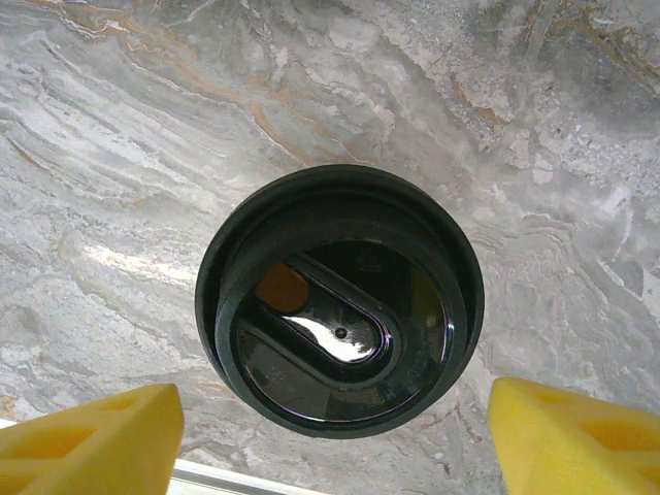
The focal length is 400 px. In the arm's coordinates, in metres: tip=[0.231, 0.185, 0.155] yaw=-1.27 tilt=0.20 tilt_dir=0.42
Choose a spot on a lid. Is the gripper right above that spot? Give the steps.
Lid: at (339, 299)
Going straight down, the gripper lands at: (336, 351)
Offset right in the picture ≈ 0.001 m
Offset up in the picture ≈ 0.016 m
Picture right, in the arm's axes = (cos(yaw), sin(yaw)) = (cos(-1.27), sin(-1.27)) = (0.296, -0.955)
Picture up, in the arm's axes = (-sin(yaw), cos(yaw)) = (0.955, 0.296)
Move = offset right * picture right + offset up * picture up = 0.001 * (0.296, -0.955) + 0.016 * (0.955, 0.296) = (0.016, 0.004) m
Goal = tip + move = (0.231, 0.185) + (0.016, 0.004) = (0.247, 0.189) m
Length of the move = sqrt(0.016^2 + 0.004^2) = 0.016 m
Lined up (within 0.02 m)? 0.016 < 0.02, so yes
